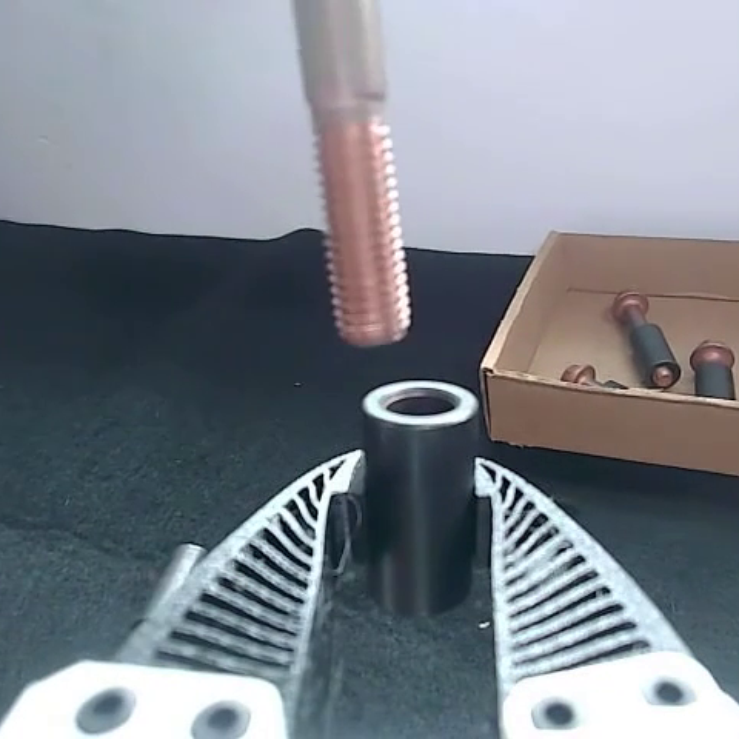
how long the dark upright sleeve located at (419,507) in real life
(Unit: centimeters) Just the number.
4.1
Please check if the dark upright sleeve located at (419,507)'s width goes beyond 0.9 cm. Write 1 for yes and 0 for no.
1
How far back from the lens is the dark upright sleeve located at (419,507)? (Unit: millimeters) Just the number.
116
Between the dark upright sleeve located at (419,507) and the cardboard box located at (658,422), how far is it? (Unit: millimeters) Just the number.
195
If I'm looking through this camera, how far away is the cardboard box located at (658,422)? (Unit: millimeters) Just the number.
287
